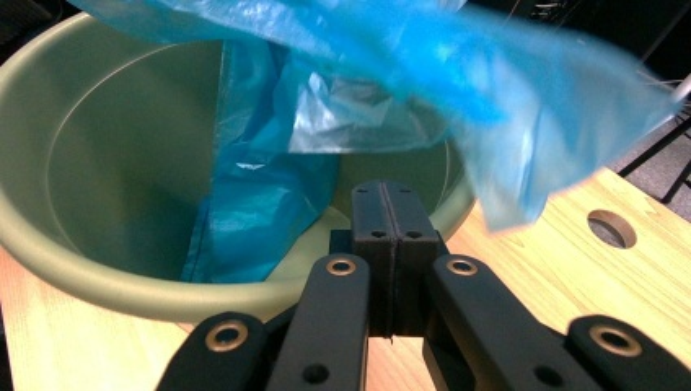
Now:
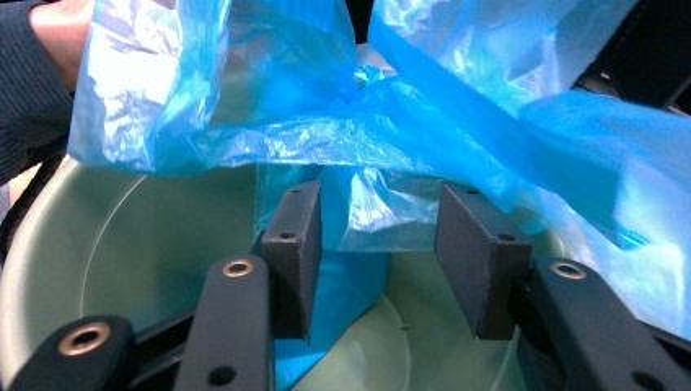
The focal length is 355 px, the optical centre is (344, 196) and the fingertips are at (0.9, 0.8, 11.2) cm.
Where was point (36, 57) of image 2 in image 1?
out of view
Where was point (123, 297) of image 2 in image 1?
[86, 200]
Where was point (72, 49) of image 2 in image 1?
out of view
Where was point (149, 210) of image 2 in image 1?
[117, 104]
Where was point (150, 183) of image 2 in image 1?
[123, 72]
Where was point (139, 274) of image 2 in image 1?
[102, 177]
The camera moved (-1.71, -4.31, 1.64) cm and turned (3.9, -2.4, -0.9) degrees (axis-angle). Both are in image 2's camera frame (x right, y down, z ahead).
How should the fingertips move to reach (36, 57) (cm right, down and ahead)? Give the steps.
In image 1: out of view, so can't triangulate
Estimated depth ≈ 22.2 cm
Right of the camera ≈ -19.4 cm
Down from the camera ≈ -8.8 cm
Offset = (right, down, depth) - fingertips = (-19.4, -8.8, 22.2) - (0.9, 0.8, 11.2) = (-20.3, -9.6, 11.0) cm
Would closing now pinch that exact spot? no
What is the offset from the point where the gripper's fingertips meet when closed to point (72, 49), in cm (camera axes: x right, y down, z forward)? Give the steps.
In image 1: out of view, so can't triangulate
Estimated depth ≈ 22.2 cm
Right of the camera ≈ -17.2 cm
Down from the camera ≈ -9.3 cm
Offset = (right, down, depth) - fingertips = (-17.2, -9.3, 22.2) - (0.9, 0.8, 11.2) = (-18.1, -10.1, 11.0) cm
Would closing now pinch that exact spot? no
